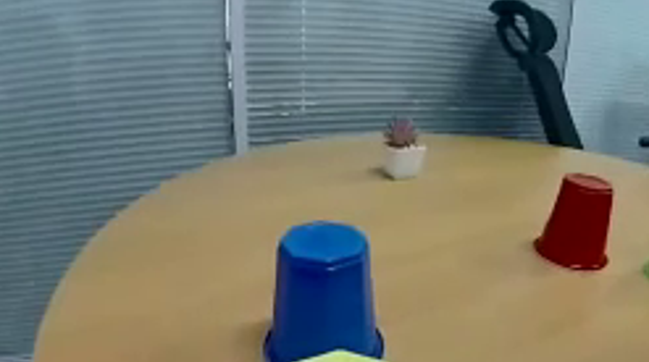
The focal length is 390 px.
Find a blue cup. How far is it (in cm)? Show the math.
Pixel: (327, 308)
Edge pixels: (273, 301), (372, 286)
Apparent span = √((372 - 273)² + (301 - 286)²) = 100 px
Actual span ≈ 5.3 cm
Depth = focal length · actual span / apparent span = 390 · 5.3 / 100 = 20.7 cm
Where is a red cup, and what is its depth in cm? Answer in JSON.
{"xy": [576, 229], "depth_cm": 33.7}
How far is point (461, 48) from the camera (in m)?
1.129
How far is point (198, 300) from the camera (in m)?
0.281
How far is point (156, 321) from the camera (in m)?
0.254
